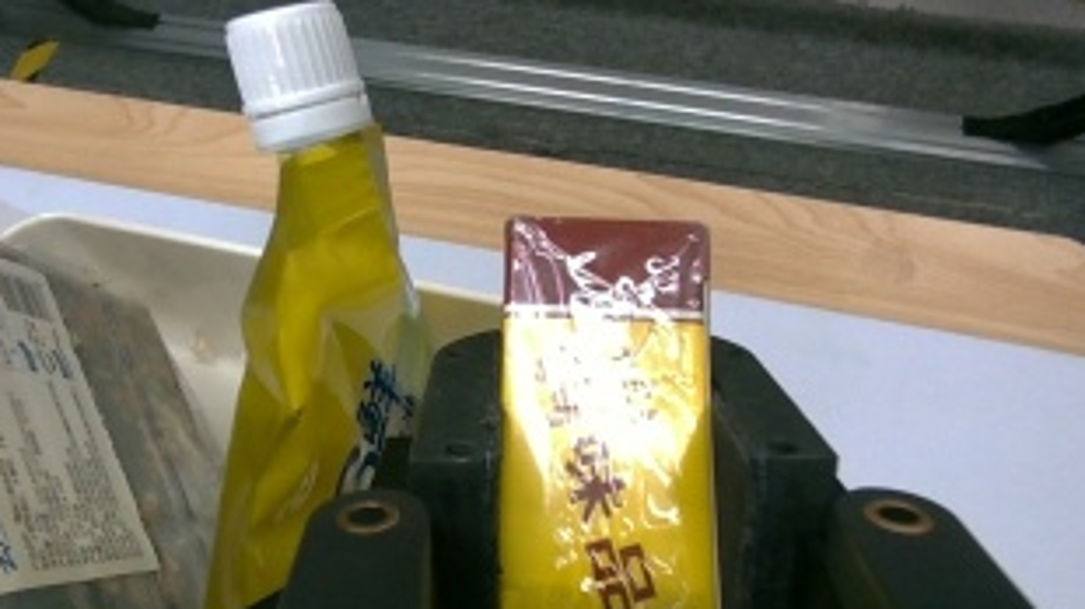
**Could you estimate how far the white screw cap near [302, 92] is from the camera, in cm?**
12.1 centimetres

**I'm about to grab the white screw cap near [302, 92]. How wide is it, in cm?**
1.8 centimetres

